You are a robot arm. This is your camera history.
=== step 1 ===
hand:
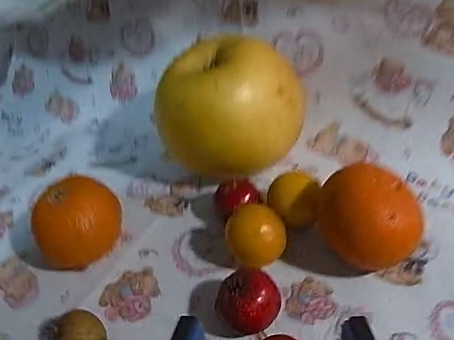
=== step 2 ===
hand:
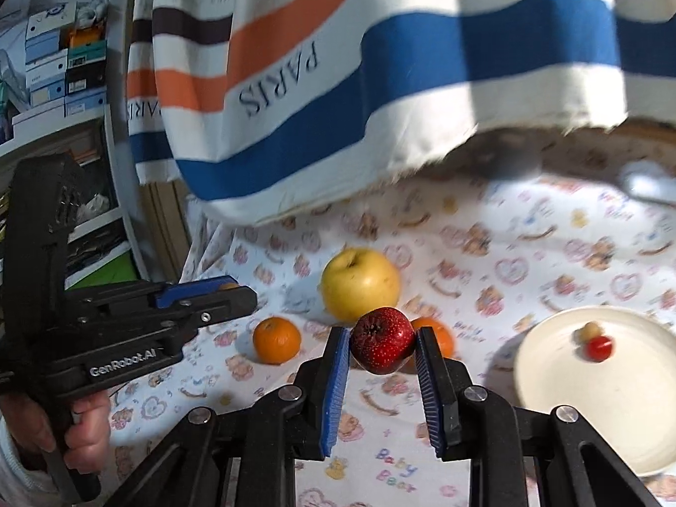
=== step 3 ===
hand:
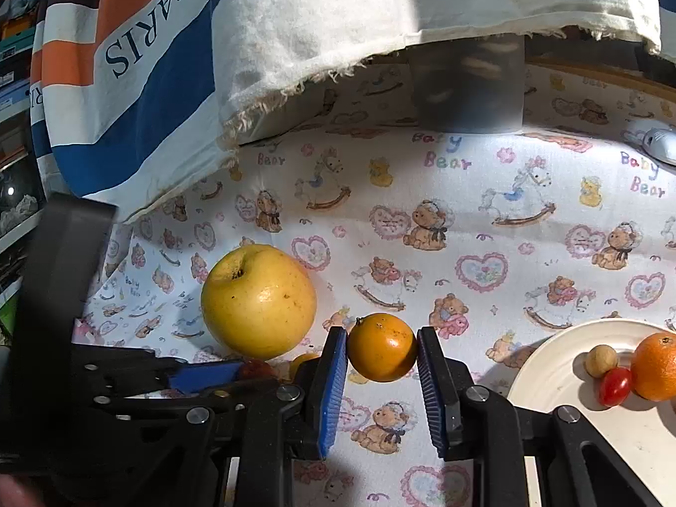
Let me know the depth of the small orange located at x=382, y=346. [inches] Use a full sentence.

Seen from the camera, the small orange located at x=382, y=346 lies at a depth of 4.3in.

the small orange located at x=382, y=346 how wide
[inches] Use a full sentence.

For the small orange located at x=382, y=346, the width is 1.1in.

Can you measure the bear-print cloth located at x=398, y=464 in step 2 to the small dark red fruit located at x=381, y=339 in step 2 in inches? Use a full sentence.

The actual distance between the bear-print cloth located at x=398, y=464 in step 2 and the small dark red fruit located at x=381, y=339 in step 2 is close to 5.0in.

